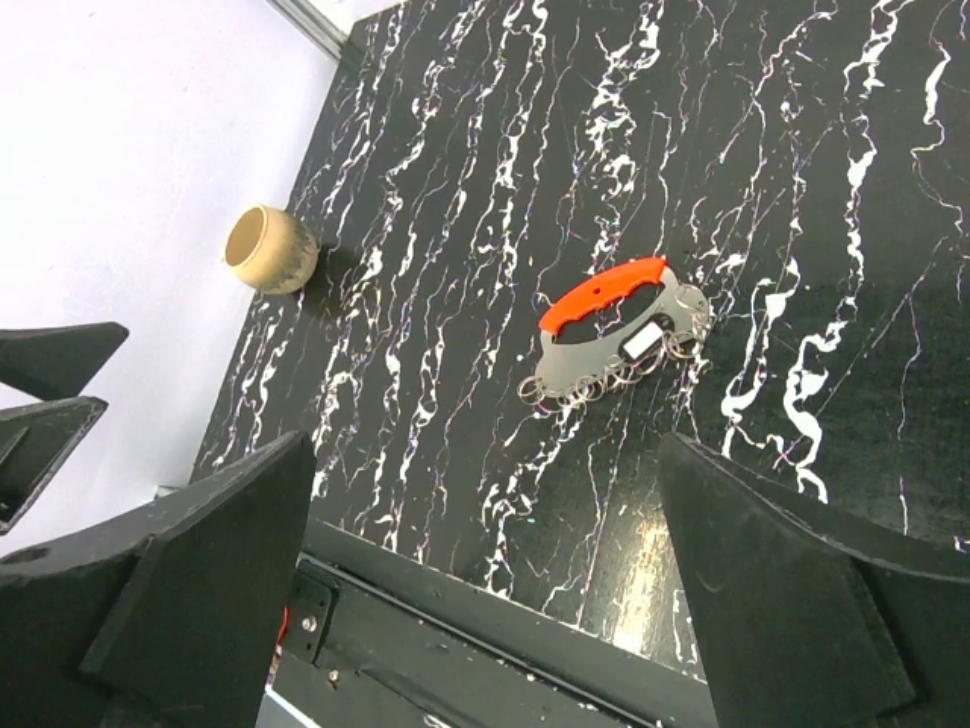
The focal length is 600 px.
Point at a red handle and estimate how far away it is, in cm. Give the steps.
Location: (614, 284)
Endpoints: (539, 322), (665, 261)
Apparent span = sqrt((665 - 539)^2 + (322 - 261)^2) = 140 px
Actual span: about 11.6 cm
Distance from the camera = focal length * actual span / apparent span = 600 * 11.6 / 140 = 49.7 cm
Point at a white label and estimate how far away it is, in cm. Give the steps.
Location: (638, 345)
Endpoints: (628, 355), (657, 326)
Apparent span = sqrt((657 - 628)^2 + (355 - 326)^2) = 41 px
Actual span: about 3.1 cm
Distance from the camera = focal length * actual span / apparent span = 600 * 3.1 / 41 = 45.4 cm
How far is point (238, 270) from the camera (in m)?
0.70
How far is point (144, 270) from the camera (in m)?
0.77
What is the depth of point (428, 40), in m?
0.77
